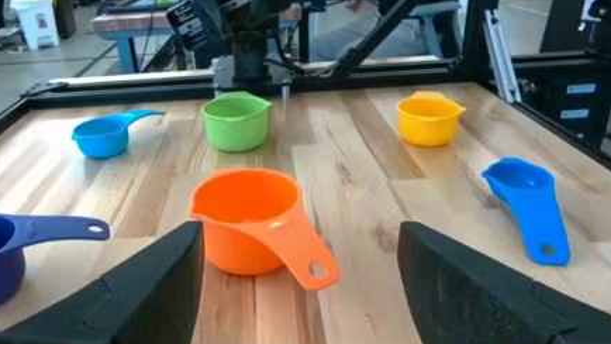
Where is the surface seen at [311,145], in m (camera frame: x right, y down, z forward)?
(0.006, -0.032, 0.561)

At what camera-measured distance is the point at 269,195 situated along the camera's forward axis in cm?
38.3

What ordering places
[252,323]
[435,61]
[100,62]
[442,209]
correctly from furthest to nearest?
[100,62] > [435,61] > [442,209] > [252,323]

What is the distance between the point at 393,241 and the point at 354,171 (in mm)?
128

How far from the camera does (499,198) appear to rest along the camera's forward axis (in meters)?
0.444

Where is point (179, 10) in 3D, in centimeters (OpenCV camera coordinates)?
(-15.3, -19.6, 53.8)

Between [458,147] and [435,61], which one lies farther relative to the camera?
[435,61]

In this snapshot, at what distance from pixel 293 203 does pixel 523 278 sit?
28.2 centimetres

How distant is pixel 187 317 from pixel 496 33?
29.49 inches

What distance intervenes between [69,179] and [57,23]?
4773 millimetres

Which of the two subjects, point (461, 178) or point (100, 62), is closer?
point (461, 178)

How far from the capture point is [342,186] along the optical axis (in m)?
0.470

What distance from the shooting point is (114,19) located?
1.679 m

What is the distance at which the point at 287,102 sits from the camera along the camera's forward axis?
0.703m

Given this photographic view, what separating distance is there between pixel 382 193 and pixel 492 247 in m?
0.115

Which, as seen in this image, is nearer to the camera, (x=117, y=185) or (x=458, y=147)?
(x=117, y=185)

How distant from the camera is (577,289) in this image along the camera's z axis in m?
0.334

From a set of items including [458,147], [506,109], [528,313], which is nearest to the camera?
[528,313]

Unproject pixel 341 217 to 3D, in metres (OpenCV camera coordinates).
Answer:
(0.032, 0.041, 0.420)

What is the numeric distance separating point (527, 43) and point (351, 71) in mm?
3618

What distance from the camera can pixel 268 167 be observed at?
1.682ft

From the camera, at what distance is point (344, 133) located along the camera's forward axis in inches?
23.22

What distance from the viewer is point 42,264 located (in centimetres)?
36.1
